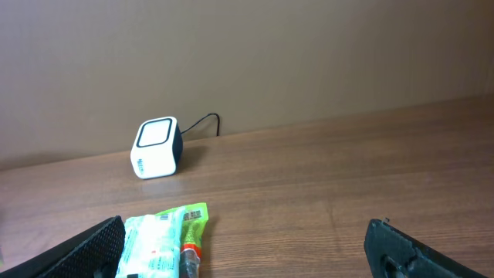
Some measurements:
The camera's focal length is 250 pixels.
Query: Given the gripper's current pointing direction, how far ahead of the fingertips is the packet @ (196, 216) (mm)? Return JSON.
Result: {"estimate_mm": 198}
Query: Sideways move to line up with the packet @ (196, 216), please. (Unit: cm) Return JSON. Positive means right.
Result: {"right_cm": -6.8}
